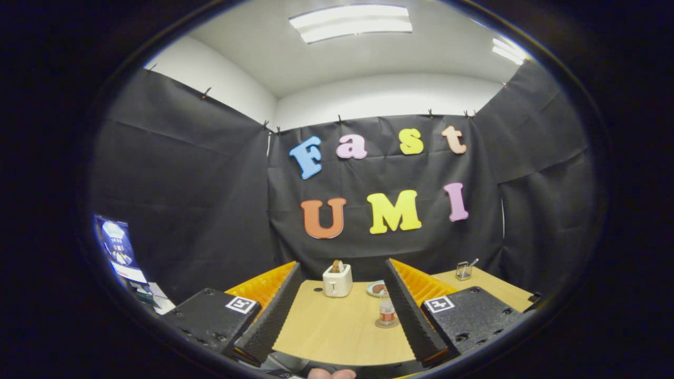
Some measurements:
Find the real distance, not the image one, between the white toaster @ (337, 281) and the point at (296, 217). 62.1 centimeters
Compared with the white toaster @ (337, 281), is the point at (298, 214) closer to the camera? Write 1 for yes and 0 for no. 0
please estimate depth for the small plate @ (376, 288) 80.7 centimeters
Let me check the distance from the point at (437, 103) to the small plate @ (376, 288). 234.2 centimeters
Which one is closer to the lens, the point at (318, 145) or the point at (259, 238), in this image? the point at (259, 238)
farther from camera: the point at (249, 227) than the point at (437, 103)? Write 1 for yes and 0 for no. 0
